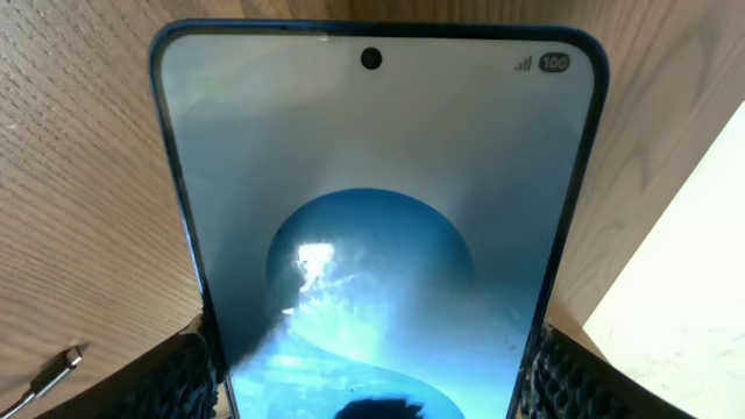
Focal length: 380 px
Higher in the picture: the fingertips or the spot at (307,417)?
the fingertips
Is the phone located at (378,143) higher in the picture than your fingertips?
yes
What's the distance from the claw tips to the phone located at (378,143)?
around 2.1 in
